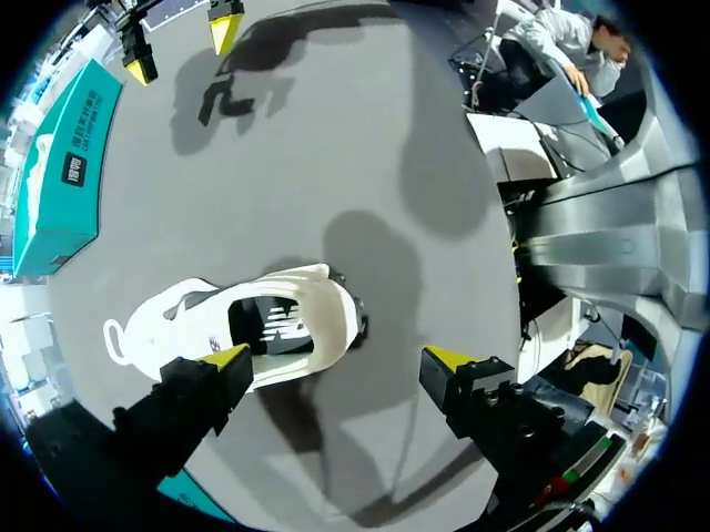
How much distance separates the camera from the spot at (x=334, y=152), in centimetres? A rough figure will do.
25 centimetres
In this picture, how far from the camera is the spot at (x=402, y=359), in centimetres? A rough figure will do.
26 centimetres
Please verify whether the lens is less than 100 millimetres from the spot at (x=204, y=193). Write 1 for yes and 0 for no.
0
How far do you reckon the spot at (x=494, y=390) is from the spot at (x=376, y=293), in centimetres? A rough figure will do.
20 centimetres
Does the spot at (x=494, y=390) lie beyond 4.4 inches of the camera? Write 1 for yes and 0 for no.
0
